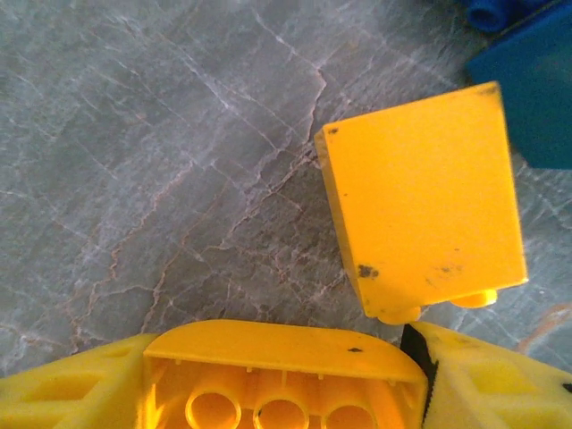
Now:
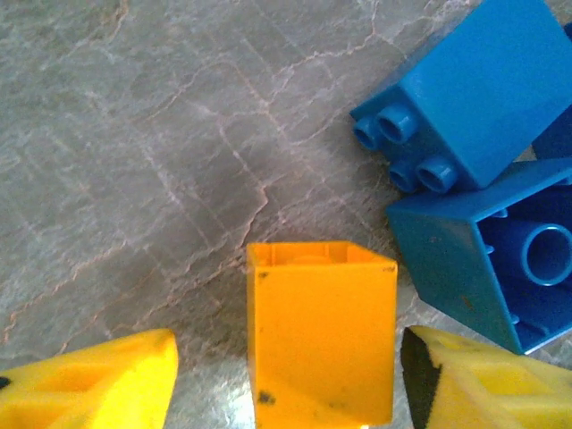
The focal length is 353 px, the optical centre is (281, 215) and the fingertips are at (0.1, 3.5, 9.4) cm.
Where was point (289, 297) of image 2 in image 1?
[368, 150]
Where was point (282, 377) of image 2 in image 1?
[381, 244]
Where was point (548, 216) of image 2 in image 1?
out of view
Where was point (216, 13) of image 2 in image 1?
out of view
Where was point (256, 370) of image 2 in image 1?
[349, 243]
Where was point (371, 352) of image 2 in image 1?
[484, 199]
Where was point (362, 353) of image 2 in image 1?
[472, 202]
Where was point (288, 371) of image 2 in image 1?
[386, 235]
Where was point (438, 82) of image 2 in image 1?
out of view
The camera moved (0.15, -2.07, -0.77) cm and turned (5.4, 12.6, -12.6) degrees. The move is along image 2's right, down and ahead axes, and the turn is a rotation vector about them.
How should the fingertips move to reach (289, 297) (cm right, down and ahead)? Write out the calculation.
Match in image 1: (368, 150)
Lens distortion: small
Corrected for the turn = (368, 150) rotated by (-5.4, -12.6, 12.6) degrees = (297, 197)
Parallax in y = 197 - 297 = -100 px
Pixels from centre = 197 - 215 = -18 px
Depth = (focal length * move down - pixels from centre * move ahead) / parallax = (353 * (-2.07) - (-18) * (-0.77)) / (-100) = (-730.71 - 13.86) / (-100) = -744.57 / (-100) = 7.4 cm
Right of the camera = (x - centre x) * depth / focal length = (289 - 281) * 7.4 / 353 = 0.2 cm
Down from the camera = (y - centre y) * depth / focal length = (297 - 215) * 7.4 / 353 = 1.7 cm
From the fingertips = (right, down, depth) - fingertips = (0.2, 1.7, 7.4) - (0.1, 3.5, 9.4) = (0.1, -1.8, -2.0) cm
If I closed now, would that point be between the fingertips? no
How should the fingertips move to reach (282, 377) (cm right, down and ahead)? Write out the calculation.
Match in image 1: (381, 244)
Lens distortion: small
Corrected for the turn = (381, 244) rotated by (-5.4, -12.6, 12.6) degrees = (290, 289)
Parallax in y = 289 - 377 = -88 px
Pixels from centre = 289 - 215 = 74 px
Depth = (focal length * move down - pixels from centre * move ahead) / parallax = (353 * (-2.07) - 74 * (-0.77)) / (-88) = (-730.71 - (-56.98)) / (-88) = -673.73 / (-88) = 7.7 cm
Right of the camera = (x - centre x) * depth / focal length = (282 - 281) * 7.7 / 353 = 0.0 cm
Down from the camera = (y - centre y) * depth / focal length = (377 - 215) * 7.7 / 353 = 3.5 cm
From the fingertips = (right, down, depth) - fingertips = (0.0, 3.5, 7.7) - (0.1, 3.5, 9.4) = (-0.1, 0.0, -1.7) cm
If I closed now, would that point be between the fingertips? yes
